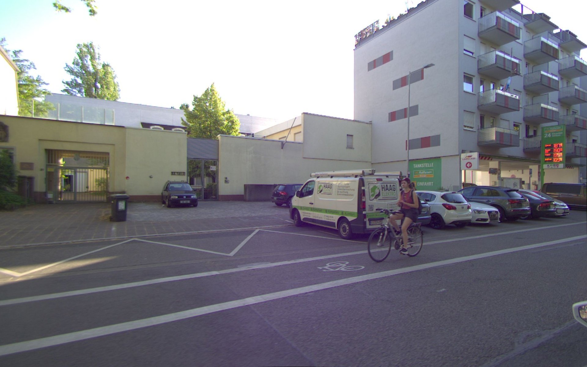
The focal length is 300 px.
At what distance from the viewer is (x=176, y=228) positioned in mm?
10973

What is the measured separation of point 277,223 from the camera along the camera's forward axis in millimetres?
12298

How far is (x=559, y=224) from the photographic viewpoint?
12109mm

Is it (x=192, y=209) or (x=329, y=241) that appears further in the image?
(x=192, y=209)

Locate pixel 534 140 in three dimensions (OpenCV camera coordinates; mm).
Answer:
(23363, -4272, 29488)

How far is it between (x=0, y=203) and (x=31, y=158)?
4.50 metres

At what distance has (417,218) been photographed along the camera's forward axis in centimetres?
697

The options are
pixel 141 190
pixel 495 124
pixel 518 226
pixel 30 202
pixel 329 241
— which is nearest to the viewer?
pixel 329 241

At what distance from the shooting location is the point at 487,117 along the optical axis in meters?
25.3

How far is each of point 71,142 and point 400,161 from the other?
2527 centimetres

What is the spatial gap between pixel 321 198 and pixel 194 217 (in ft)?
20.2

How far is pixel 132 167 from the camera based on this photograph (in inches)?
804

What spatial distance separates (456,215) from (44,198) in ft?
73.5

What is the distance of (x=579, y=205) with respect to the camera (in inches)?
861

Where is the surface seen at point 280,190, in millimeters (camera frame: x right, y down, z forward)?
(-918, 267, 18328)

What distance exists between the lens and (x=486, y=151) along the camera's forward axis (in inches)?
958

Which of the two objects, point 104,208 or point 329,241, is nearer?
point 329,241

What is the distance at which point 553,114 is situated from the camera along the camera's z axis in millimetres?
28280

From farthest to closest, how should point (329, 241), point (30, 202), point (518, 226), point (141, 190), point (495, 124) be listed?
point (495, 124), point (141, 190), point (30, 202), point (518, 226), point (329, 241)

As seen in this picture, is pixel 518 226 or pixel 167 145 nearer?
pixel 518 226

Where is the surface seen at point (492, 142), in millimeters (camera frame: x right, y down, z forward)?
(16314, -3479, 25003)

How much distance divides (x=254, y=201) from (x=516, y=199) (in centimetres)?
1501

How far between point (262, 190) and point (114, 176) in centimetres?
1001
